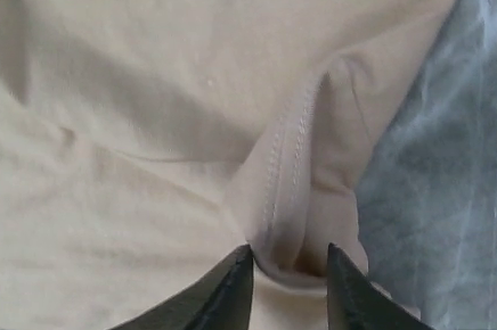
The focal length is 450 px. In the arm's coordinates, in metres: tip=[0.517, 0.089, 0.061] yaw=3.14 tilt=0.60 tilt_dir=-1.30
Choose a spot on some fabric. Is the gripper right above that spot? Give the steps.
Fabric: pixel (164, 100)
Where the gripper would land: (294, 246)
Gap right in the picture: about -0.061 m
Gap up in the picture: about 0.047 m
Picture right, in the arm's axes = (cos(yaw), sin(yaw)) = (cos(3.14), sin(3.14)) = (-1.000, 0.002)
Picture up, in the arm's axes = (-sin(yaw), cos(yaw)) = (-0.002, -1.000)
Move = gap right * picture right + gap up * picture up = -0.061 * (-1.000, 0.002) + 0.047 * (-0.002, -1.000) = (0.061, -0.047) m
Goal = tip + move = (0.517, 0.089) + (0.061, -0.047) = (0.578, 0.042) m
Length of the move = sqrt(0.061^2 + (-0.047)^2) = 0.077 m
Lined up (within 0.02 m)? 0.077 >= 0.02, so no
